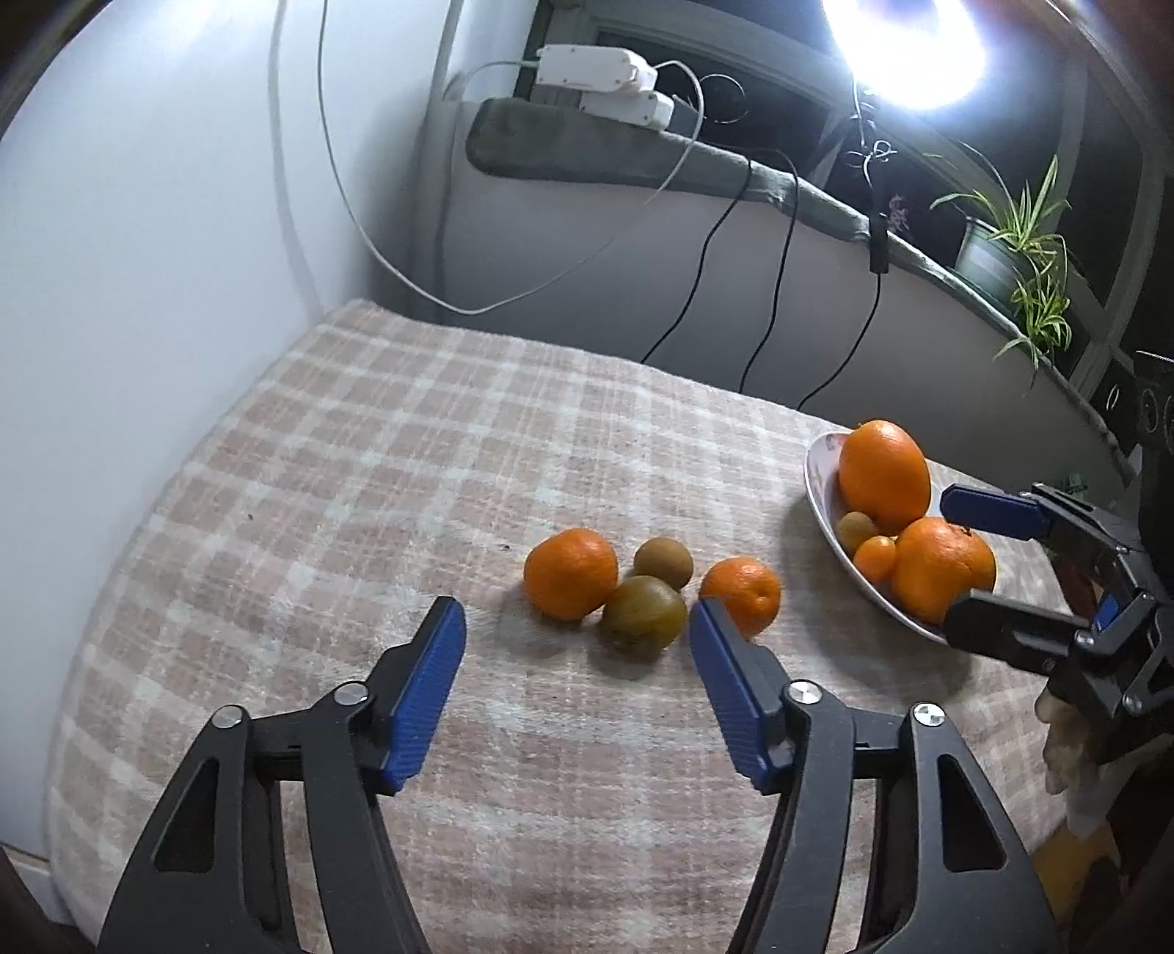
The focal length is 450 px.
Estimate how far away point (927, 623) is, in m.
0.189
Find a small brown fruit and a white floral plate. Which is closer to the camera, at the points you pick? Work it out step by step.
Small brown fruit: pixel (662, 558), depth: about 19.9 cm
White floral plate: pixel (821, 468), depth: about 26.8 cm
Comparison: 19.9 < 26.8
Closer: small brown fruit
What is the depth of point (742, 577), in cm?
18.0
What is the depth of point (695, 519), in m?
0.245
